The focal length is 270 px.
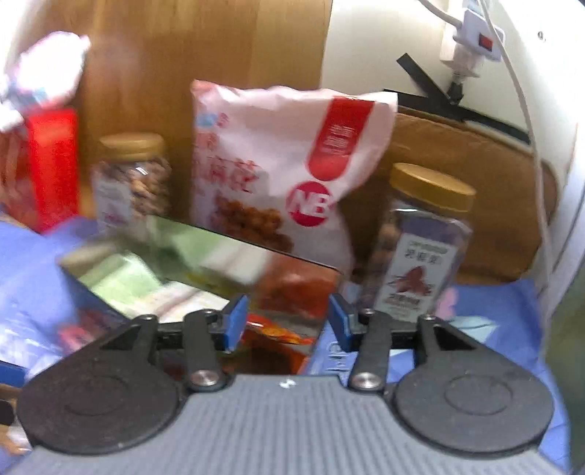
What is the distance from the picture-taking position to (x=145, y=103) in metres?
0.323

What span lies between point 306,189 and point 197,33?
0.855 feet

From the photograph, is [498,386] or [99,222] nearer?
[498,386]

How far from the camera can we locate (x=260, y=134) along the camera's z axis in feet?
0.852

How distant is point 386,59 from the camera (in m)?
0.256

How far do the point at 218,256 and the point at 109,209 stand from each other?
0.592 feet

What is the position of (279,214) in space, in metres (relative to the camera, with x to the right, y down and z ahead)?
(-0.012, -0.022, 0.259)

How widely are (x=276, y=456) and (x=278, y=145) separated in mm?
259

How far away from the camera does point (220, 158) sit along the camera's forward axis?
0.270m

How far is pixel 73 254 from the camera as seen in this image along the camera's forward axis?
0.553 feet

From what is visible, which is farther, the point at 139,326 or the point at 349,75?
the point at 349,75

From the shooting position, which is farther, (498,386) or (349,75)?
(349,75)

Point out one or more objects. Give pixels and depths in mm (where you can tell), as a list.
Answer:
- tin [84, 292]: 146 mm
- red snack packet [278, 331]
- red box [50, 164]

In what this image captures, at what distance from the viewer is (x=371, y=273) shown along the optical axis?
0.866ft

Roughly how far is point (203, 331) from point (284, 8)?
345 millimetres

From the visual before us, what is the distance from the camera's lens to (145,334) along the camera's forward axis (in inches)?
2.81

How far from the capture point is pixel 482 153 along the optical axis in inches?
10.17

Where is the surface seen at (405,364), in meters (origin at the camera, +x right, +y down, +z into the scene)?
(0.105, 0.117, 0.217)
